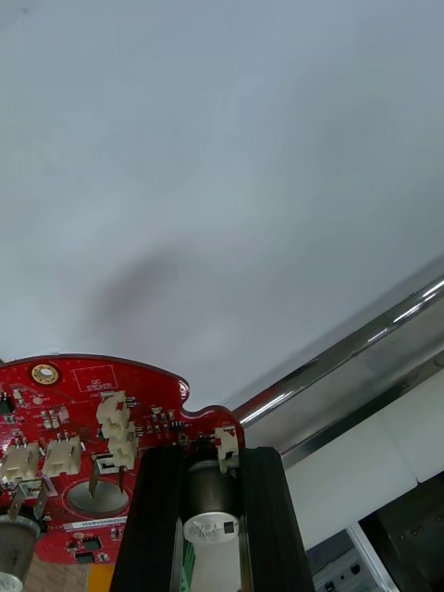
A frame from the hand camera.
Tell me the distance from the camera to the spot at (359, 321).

0.189 m.

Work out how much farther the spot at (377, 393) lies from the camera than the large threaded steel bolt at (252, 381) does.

I can't spot any large threaded steel bolt.

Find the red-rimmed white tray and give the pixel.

I'd need a view that shows the red-rimmed white tray, and this one doesn't.

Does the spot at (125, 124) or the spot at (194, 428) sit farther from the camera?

The spot at (125, 124).

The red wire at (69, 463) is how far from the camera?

I can't tell, because I don't see any red wire.

